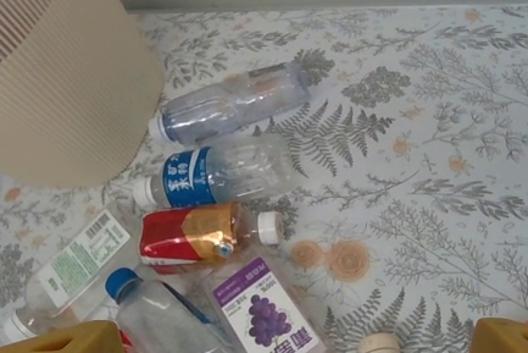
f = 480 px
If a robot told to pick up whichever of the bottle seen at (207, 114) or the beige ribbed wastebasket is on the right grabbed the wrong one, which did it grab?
the beige ribbed wastebasket

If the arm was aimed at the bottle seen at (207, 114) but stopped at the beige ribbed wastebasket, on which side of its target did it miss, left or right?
left

